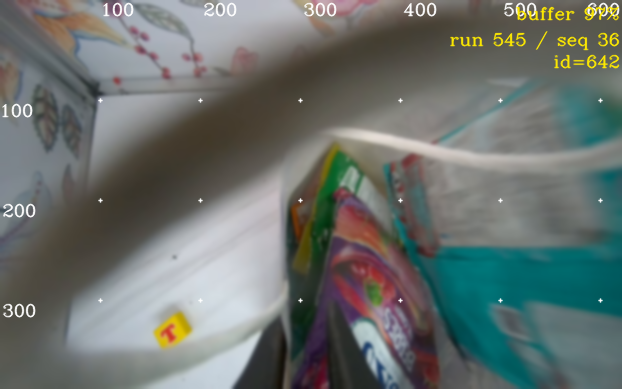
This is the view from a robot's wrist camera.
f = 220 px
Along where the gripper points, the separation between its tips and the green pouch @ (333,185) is 0.13 m.
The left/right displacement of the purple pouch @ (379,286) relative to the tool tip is 0.05 m to the right.
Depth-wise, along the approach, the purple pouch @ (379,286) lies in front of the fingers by 0.04 m.
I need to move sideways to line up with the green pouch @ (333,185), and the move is 0.03 m to the right.
